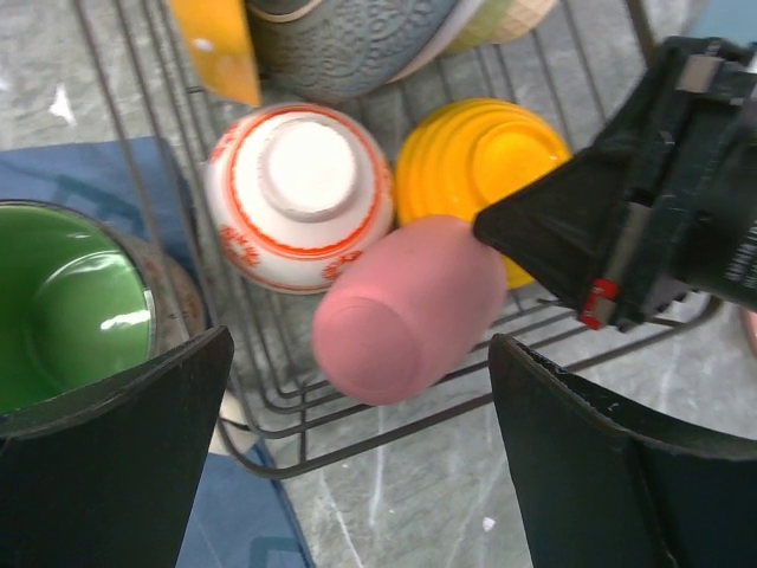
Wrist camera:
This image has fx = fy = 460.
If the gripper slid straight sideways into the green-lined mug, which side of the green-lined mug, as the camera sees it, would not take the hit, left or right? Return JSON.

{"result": "left"}

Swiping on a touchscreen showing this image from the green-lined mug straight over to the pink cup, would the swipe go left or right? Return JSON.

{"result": "right"}

